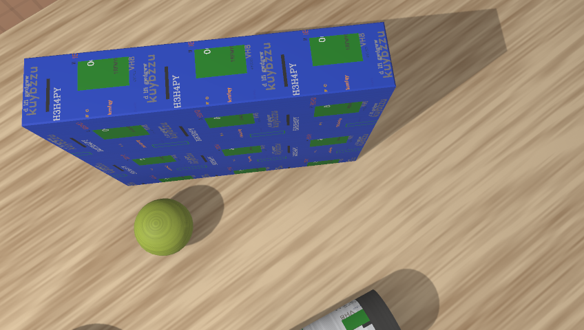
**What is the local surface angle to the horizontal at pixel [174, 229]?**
Approx. 38°.

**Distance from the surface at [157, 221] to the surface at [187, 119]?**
Approx. 4.2 inches.

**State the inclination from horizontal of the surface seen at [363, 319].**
Approx. 31°.

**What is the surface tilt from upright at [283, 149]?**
Approx. 0°.

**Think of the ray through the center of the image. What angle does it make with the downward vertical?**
Approx. 14°.

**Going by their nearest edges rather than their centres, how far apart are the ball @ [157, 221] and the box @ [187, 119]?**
Approx. 0.7 inches.

